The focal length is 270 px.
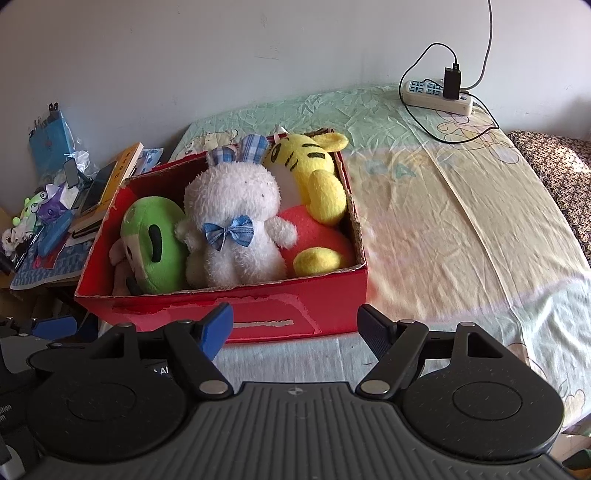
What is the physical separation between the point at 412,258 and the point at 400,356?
10.83 inches

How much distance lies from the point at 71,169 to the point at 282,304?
0.806 meters

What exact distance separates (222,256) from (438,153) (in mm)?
413

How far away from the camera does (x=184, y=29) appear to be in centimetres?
48.0

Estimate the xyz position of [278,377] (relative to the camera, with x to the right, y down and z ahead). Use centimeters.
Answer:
(-2.0, 14.3, 26.3)

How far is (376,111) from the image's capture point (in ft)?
1.779

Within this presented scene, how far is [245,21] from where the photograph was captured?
0.486 m

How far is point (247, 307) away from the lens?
8.46 inches

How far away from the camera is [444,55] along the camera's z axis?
0.529 metres

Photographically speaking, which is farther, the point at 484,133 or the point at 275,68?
the point at 275,68

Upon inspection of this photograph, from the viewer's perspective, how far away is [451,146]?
0.433m

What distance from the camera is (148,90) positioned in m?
0.600

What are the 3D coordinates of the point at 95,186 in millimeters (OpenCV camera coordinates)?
(-499, -132, 537)

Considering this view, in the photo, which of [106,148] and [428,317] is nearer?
[428,317]

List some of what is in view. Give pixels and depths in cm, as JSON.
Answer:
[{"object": "white power strip", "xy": [436, 92], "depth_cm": 50.2}, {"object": "yellow tiger plush", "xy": [314, 173], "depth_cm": 21.6}, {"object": "bed", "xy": [461, 229], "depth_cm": 32.8}, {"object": "red cardboard box", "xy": [258, 314], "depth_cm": 22.7}, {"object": "white bunny plush", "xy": [232, 225], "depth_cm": 21.2}]

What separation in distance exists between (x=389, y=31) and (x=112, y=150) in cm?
89.6

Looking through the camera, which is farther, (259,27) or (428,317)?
(259,27)

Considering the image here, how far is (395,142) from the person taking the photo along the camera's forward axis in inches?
18.27
